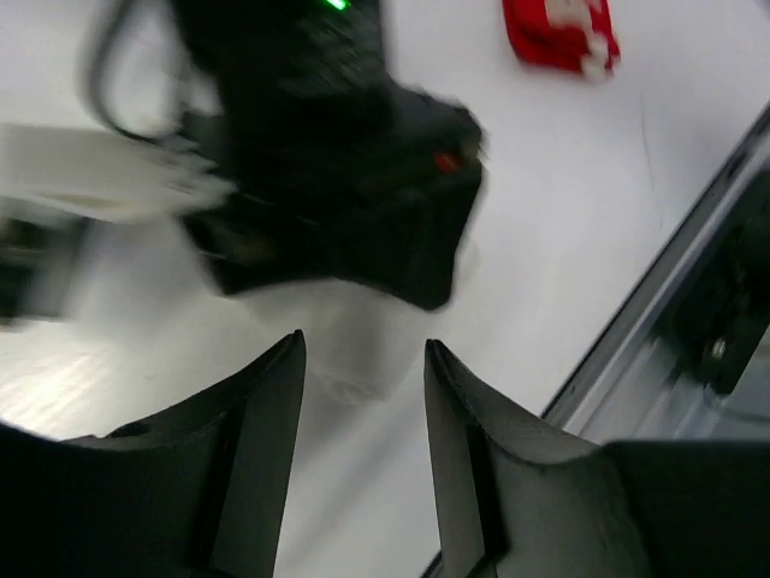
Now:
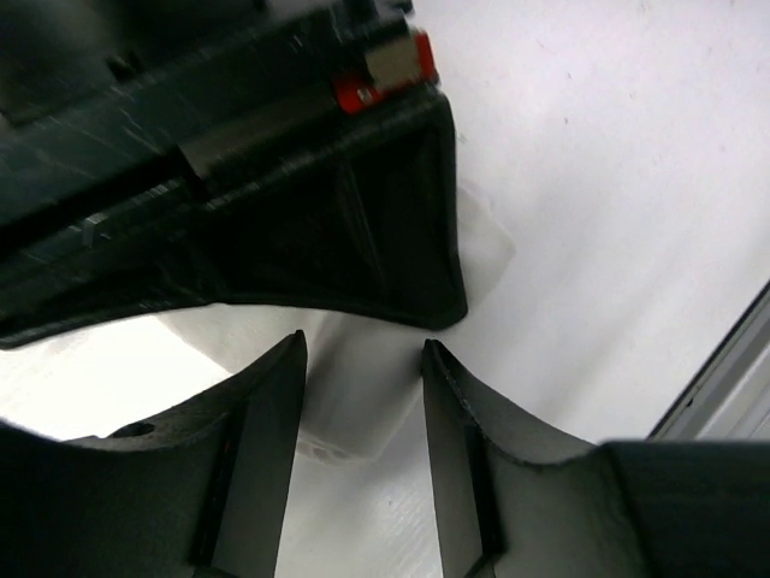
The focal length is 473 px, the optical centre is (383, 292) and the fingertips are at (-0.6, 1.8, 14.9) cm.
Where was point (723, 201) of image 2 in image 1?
[594, 247]
